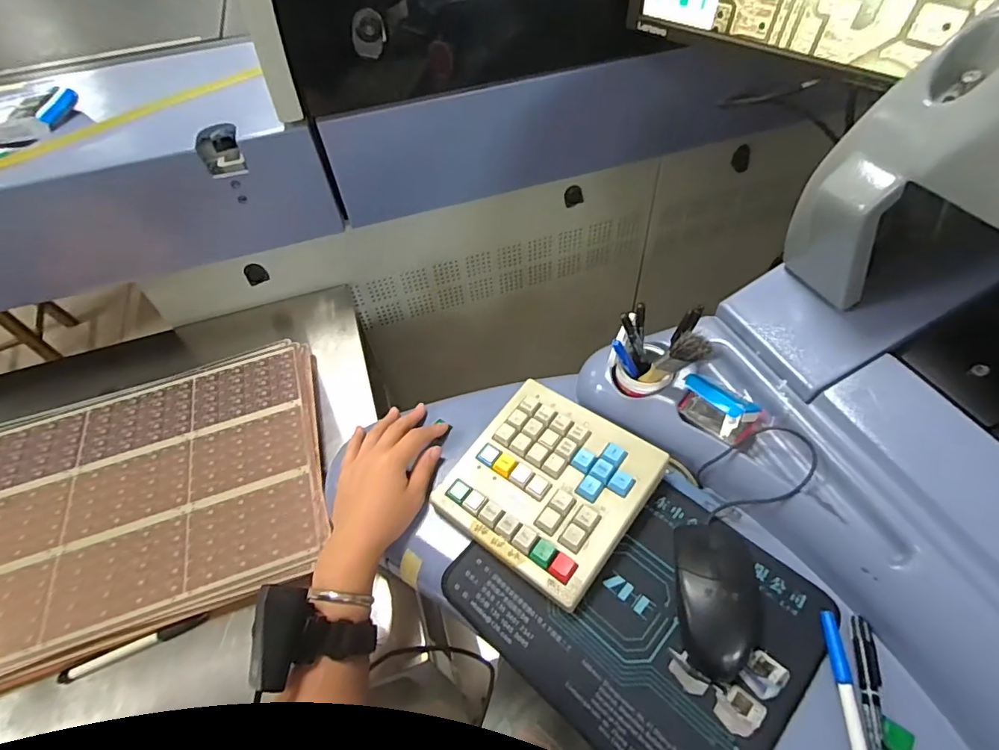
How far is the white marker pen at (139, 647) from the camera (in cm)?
52.8
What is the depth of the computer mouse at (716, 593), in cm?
39.5
